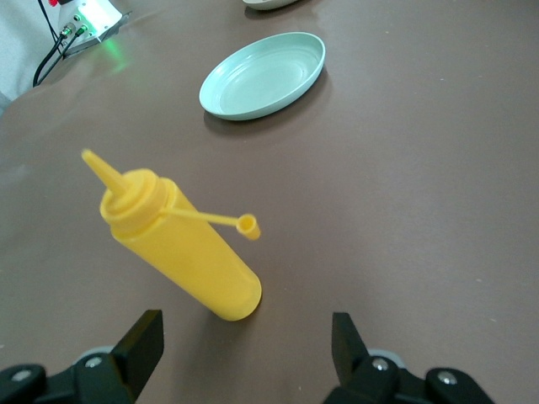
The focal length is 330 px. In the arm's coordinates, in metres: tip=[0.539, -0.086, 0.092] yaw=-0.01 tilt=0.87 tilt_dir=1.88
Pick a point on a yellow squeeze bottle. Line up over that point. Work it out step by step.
Yellow squeeze bottle: at (148, 214)
Spot straight below the gripper: (304, 366)
Offset right in the image: about -0.041 m
Offset up in the image: about 0.050 m
Image right, in the arm's axes = (cos(yaw), sin(yaw)) = (cos(-0.01), sin(-0.01)) = (1.000, -0.010)
Image up, in the arm's axes = (-sin(yaw), cos(yaw)) = (0.010, 1.000)
Move = offset right * image right + offset up * image up = -0.041 * (1.000, -0.010) + 0.050 * (0.010, 1.000) = (-0.041, 0.050) m
Target = tip + move = (0.539, -0.086) + (-0.041, 0.050) = (0.498, -0.036) m
Distance to move = sqrt((-0.041)^2 + 0.050^2) = 0.065 m
Lined up already (within 0.02 m)? 0.065 >= 0.02, so no
